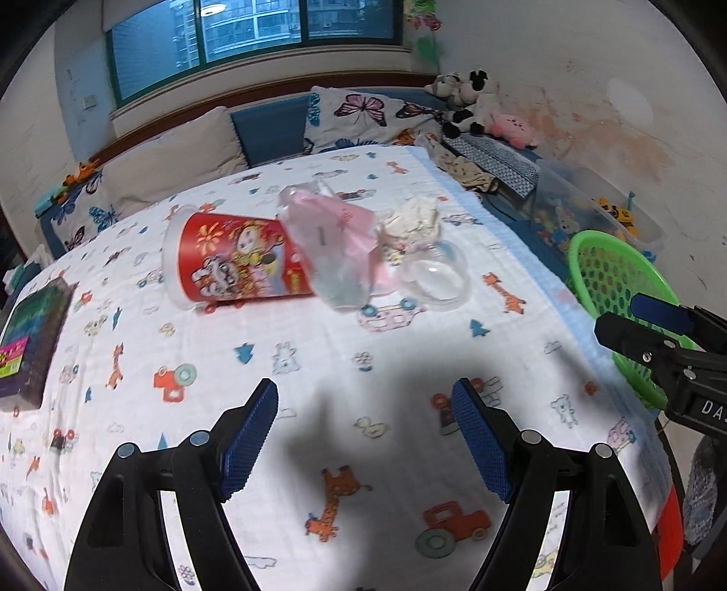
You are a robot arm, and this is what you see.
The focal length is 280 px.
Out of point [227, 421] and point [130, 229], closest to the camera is point [227, 421].
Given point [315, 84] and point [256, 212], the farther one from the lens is point [315, 84].
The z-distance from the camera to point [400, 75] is 112.9 centimeters.
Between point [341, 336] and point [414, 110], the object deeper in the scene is point [414, 110].
